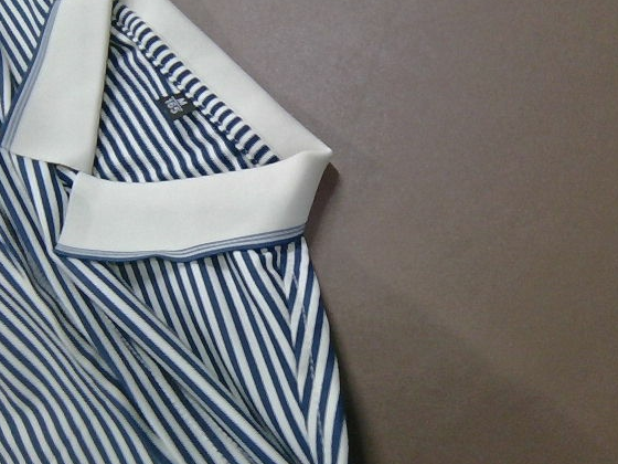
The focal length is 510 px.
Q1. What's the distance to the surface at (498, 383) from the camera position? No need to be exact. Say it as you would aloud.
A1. Two hundred two millimetres

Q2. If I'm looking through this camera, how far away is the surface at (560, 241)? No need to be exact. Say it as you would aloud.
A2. Two hundred twelve millimetres

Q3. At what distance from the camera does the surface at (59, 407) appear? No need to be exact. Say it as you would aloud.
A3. Two hundred twenty-three millimetres

